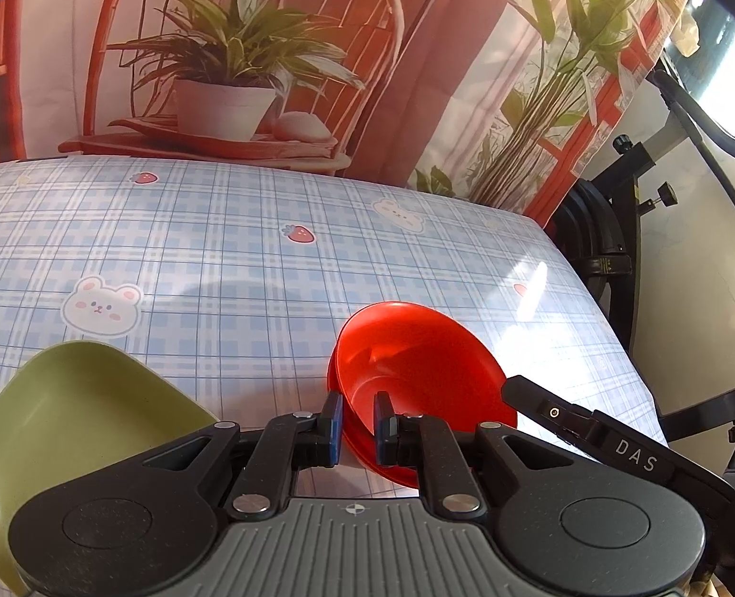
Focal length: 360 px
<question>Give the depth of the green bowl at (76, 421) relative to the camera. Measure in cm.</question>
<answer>14.2 cm</answer>
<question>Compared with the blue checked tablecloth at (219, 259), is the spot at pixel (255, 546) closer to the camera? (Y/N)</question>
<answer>Y</answer>
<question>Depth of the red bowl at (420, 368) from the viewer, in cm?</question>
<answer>22.0 cm</answer>
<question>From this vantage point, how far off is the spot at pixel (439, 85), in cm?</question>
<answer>45.8 cm</answer>
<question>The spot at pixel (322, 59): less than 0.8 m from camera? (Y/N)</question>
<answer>Y</answer>
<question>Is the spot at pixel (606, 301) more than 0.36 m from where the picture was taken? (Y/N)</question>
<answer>Y</answer>
